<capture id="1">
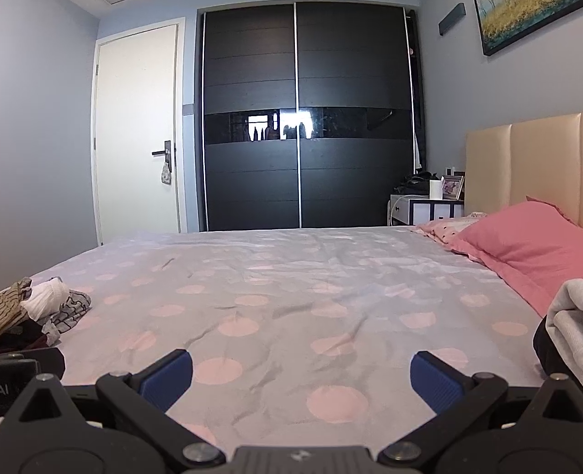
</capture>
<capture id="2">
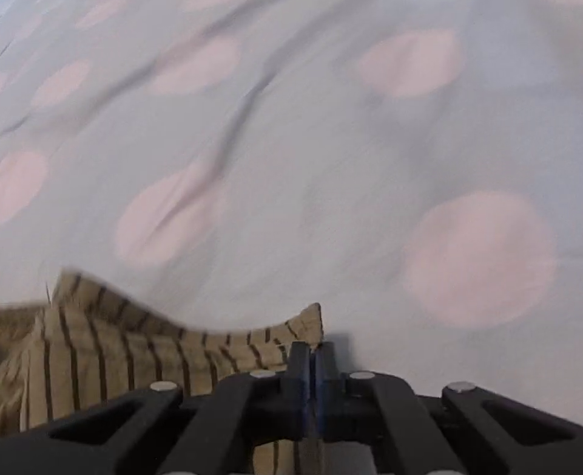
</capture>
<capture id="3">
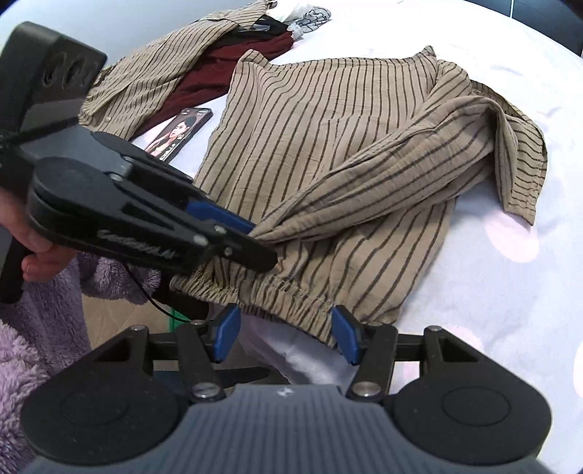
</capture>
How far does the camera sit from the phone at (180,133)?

0.35 meters

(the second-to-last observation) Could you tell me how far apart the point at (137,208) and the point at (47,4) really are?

0.57 meters

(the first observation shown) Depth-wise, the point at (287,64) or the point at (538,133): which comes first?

the point at (538,133)

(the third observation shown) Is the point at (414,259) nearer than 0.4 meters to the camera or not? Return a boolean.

true

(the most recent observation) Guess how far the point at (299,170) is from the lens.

0.25 meters

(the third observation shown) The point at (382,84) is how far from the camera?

0.31 meters

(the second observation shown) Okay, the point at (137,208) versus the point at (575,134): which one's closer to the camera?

the point at (575,134)

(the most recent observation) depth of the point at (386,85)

0.31 meters

